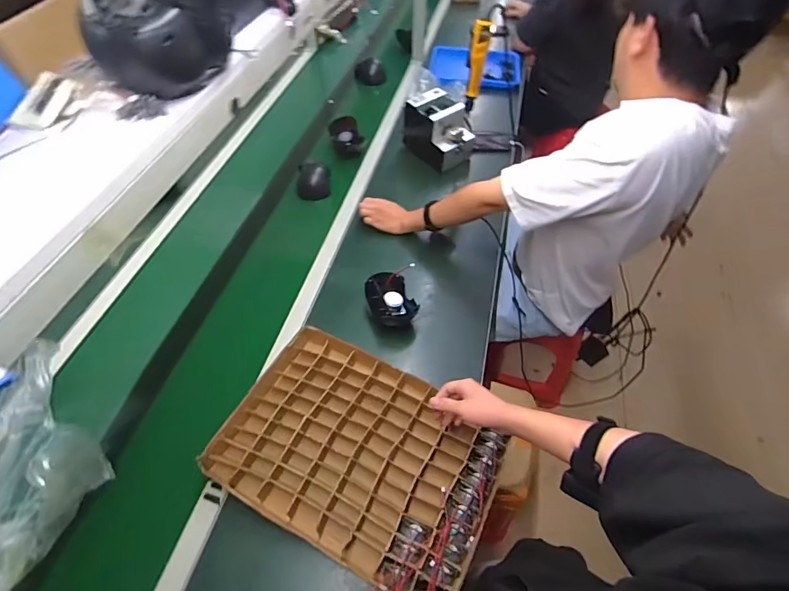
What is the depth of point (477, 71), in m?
1.01
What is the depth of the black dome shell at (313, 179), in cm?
117.1
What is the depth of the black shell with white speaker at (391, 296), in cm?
88.9
